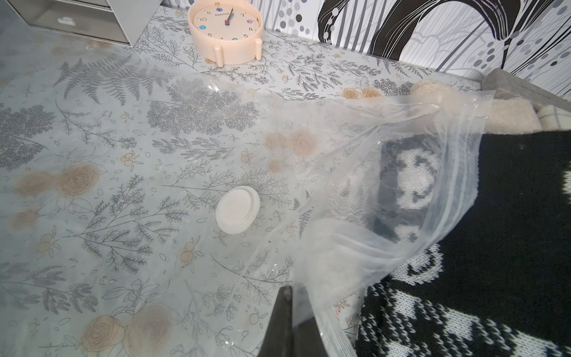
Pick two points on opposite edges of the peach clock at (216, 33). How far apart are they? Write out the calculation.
Actual size ~ 11.4 cm
Opposite edges: (191, 33), (262, 33)
Size in pixels = 262 - 191 = 71 px
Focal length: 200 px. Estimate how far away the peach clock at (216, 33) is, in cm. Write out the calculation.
Distance from the camera = focal length * actual size / size in pixels = 200 * 11.4 / 71 = 32.1 cm
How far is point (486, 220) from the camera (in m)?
0.195
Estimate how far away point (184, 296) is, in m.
0.205
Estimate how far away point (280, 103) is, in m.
0.329
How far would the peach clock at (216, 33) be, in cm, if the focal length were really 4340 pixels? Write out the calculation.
Distance from the camera = focal length * actual size / size in pixels = 4340 * 11.4 / 71 = 696.8 cm
